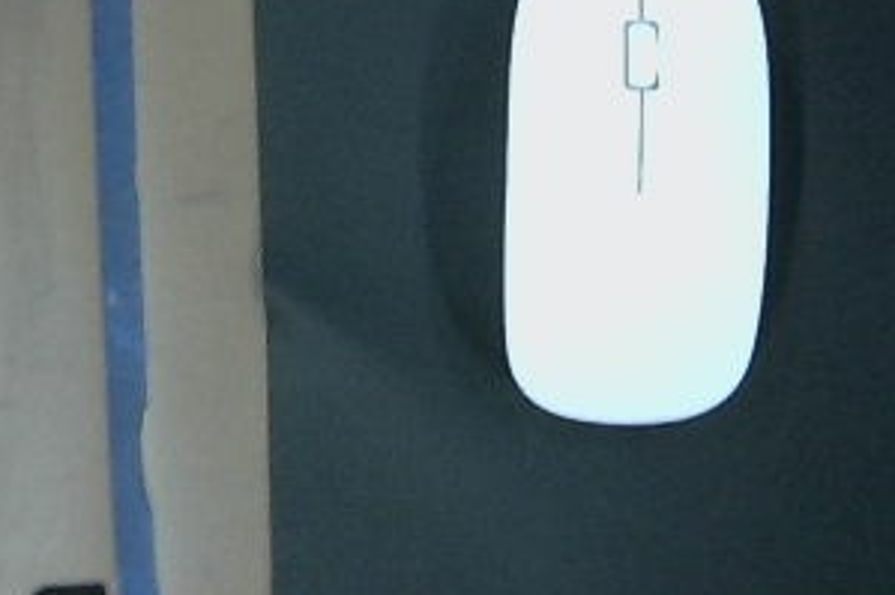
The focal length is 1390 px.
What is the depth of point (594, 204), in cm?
31.0
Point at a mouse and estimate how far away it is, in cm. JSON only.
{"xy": [639, 43], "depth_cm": 30.6}
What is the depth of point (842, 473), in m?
0.334
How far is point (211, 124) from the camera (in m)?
0.329
